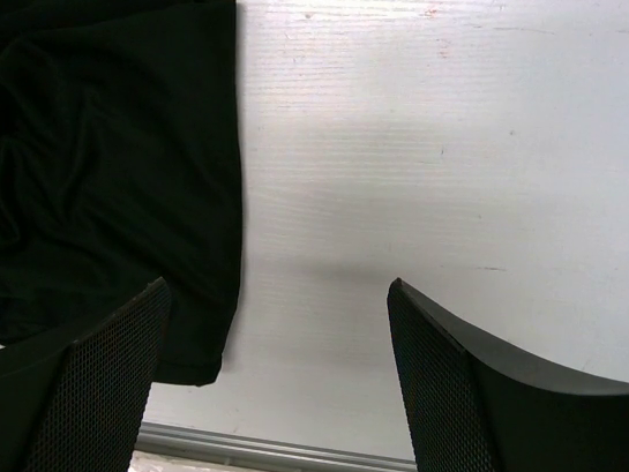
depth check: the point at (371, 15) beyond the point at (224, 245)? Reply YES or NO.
NO

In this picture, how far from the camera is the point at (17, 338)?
12.8 in

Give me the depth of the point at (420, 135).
10.1 in

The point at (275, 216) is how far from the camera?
11.2 in

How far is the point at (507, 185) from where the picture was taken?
10.2 in

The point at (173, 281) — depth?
11.6 in

